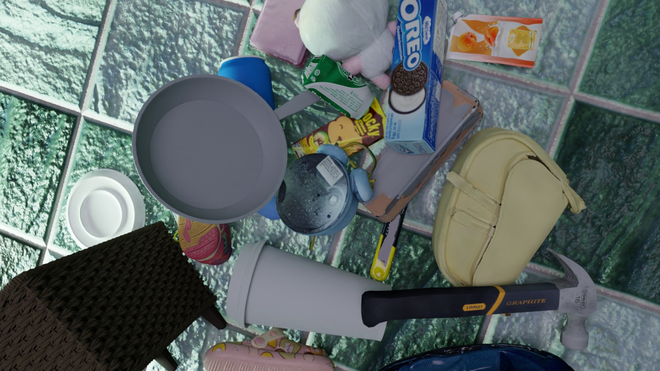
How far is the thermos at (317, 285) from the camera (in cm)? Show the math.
Edge pixels: (232, 270), (391, 289)
Real size parallel to the image plane ≈ 23.4 cm
Apparent size = √((391 - 232)² + (289 - 270)²) = 160 px
Focal length ≈ 470 px
Distance = focal length × real size / apparent size = 470 × 23.4 / 160 = 68.7 cm
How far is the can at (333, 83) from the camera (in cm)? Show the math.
Edge pixels: (307, 65), (369, 108)
Real size parallel to the image plane ≈ 10.6 cm
Apparent size = √((369 - 307)² + (108 - 65)²) = 75 px
Distance = focal length × real size / apparent size = 470 × 10.6 / 75 = 66.4 cm
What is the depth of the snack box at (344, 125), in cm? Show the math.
Edge pixels: (297, 157), (383, 111)
Real size parallel to the image plane ≈ 14.9 cm
Apparent size = √((383 - 297)² + (157 - 111)²) = 98 px
Distance = focal length × real size / apparent size = 470 × 14.9 / 98 = 71.5 cm
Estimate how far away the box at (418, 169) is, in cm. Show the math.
Edge pixels: (469, 93), (366, 209)
Real size parallel to the image plane ≈ 22.3 cm
Apparent size = √((469 - 366)² + (209 - 93)²) = 155 px
Distance = focal length × real size / apparent size = 470 × 22.3 / 155 = 67.6 cm
